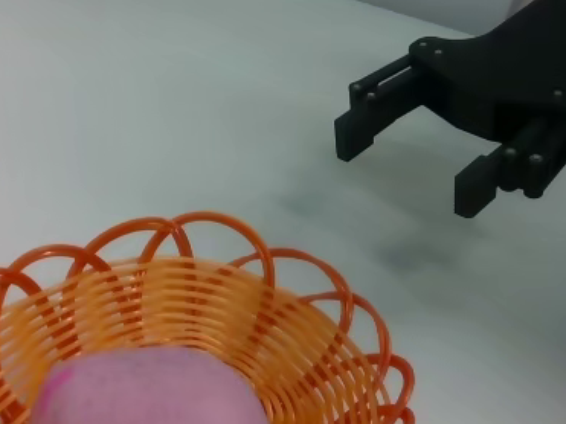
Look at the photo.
So is point <250, 115> further from the camera than 13 in, would you say? Yes
What's the z-distance of point <212, 31> from the camera? In inches, please. 27.0
Do you think point <287, 346> or point <421, 250> is closer to the camera? point <287, 346>
Is point <238, 278> or point <170, 133> the nearer one? point <238, 278>
